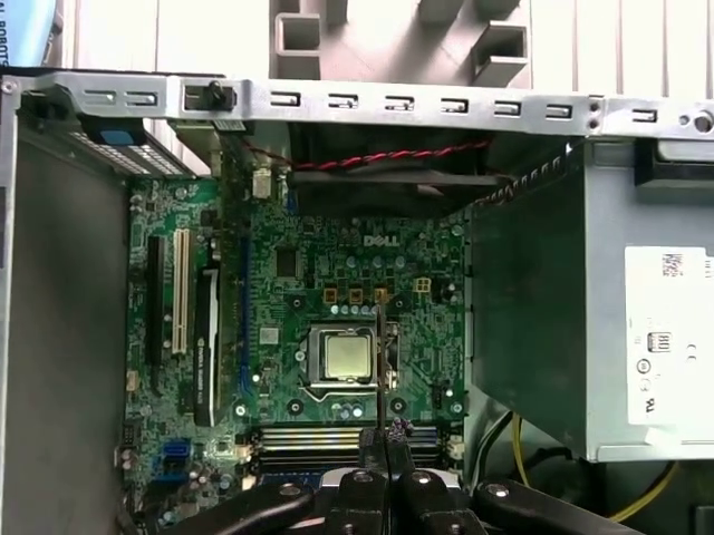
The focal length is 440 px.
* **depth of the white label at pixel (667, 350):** 19.3cm
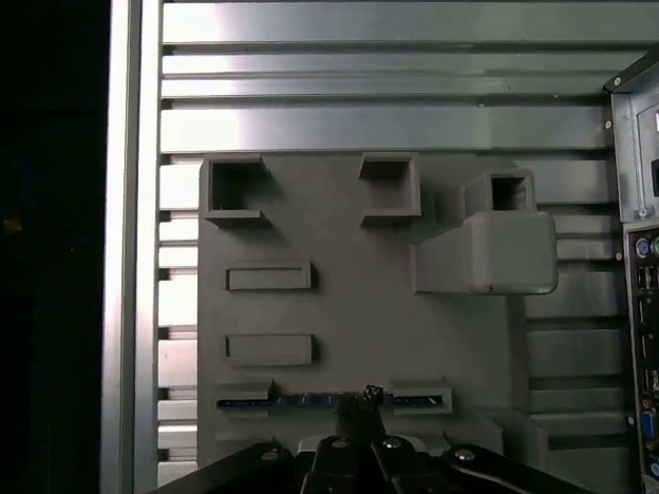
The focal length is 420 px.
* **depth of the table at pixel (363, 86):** 29.5cm
